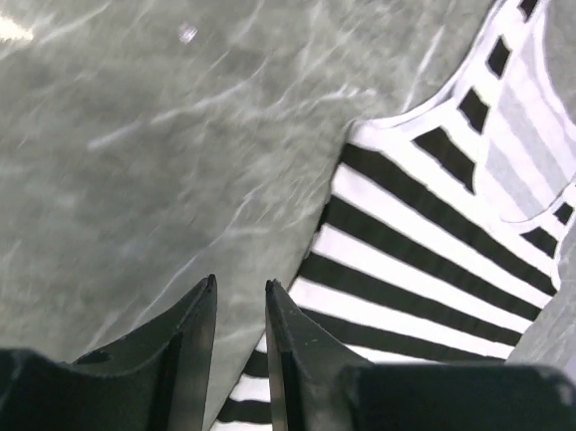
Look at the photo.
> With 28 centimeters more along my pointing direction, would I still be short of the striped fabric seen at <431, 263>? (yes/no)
No.
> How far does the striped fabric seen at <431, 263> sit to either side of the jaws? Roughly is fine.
15 centimeters right.
